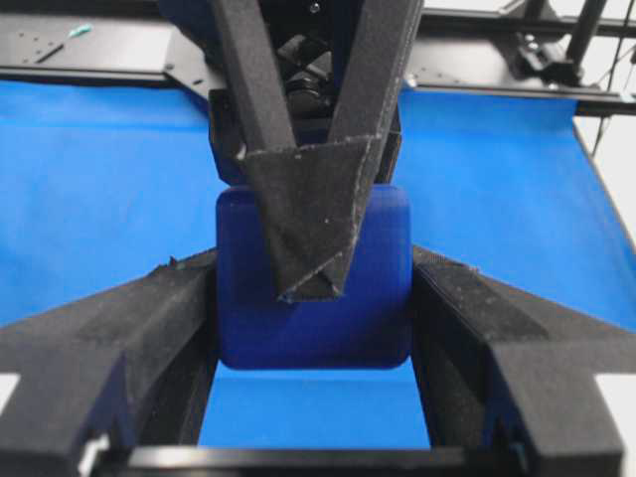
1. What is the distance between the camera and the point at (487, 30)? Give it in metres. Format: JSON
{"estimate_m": 0.788}
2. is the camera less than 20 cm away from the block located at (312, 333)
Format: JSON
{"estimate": true}
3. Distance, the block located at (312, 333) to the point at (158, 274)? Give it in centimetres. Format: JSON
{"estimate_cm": 3.4}
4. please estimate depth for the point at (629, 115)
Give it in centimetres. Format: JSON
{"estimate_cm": 68.2}
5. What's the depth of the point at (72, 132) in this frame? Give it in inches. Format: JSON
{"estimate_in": 23.5}
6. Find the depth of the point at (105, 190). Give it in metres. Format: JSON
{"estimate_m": 0.547}
